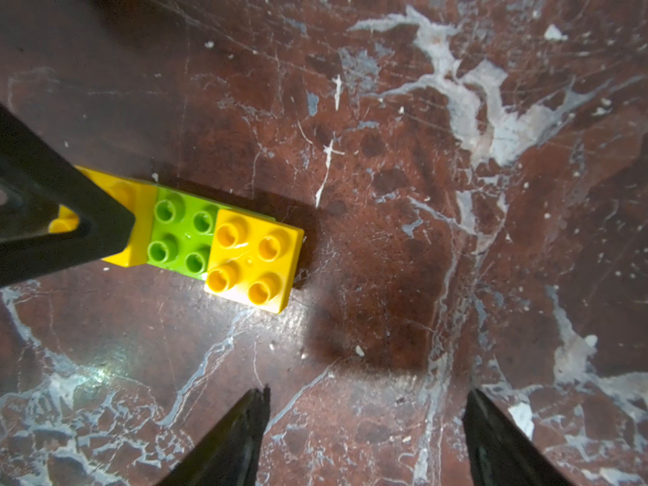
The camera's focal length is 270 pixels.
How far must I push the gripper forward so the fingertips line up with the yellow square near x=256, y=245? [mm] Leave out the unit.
28
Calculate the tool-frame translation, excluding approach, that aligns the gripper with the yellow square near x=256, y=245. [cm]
left by 4.0, then up by 4.2
